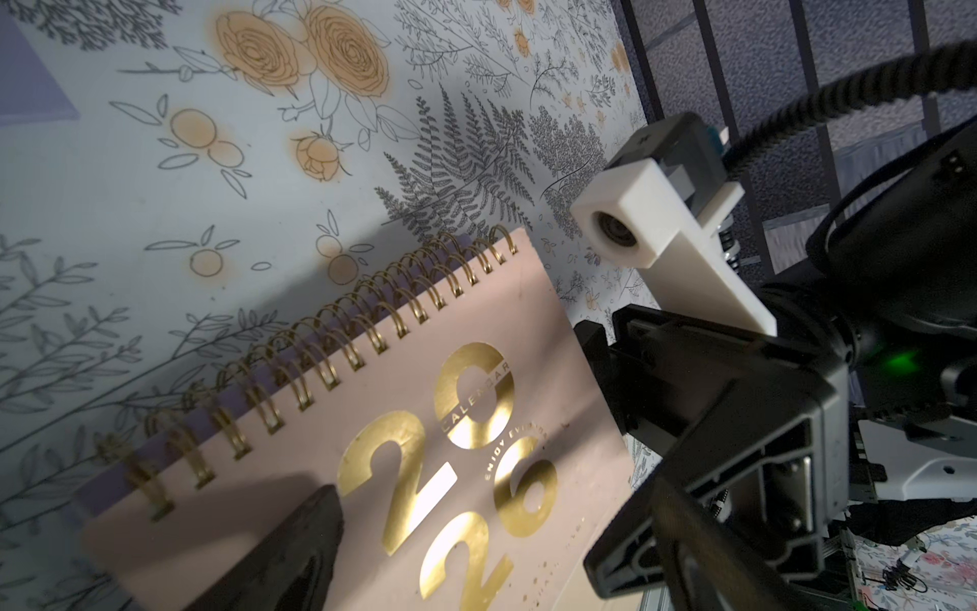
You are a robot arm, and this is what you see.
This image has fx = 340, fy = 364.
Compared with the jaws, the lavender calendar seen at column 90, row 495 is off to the left.
